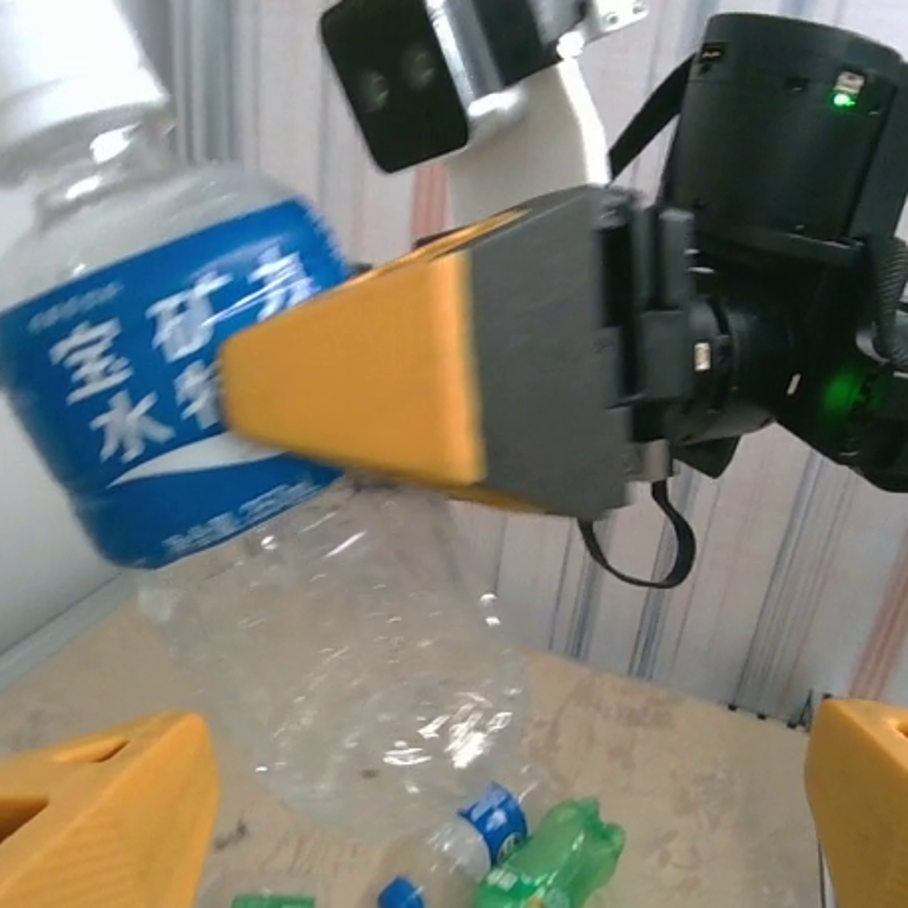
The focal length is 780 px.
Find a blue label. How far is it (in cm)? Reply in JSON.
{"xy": [102, 362], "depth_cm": 11.8}
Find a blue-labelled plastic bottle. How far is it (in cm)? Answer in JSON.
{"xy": [302, 589], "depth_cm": 14.8}
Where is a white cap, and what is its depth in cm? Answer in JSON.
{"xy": [32, 56], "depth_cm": 11.9}
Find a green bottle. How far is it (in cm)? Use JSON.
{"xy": [533, 895], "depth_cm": 50.6}
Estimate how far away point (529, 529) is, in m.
0.853
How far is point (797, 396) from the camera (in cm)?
26.1
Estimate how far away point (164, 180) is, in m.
0.130
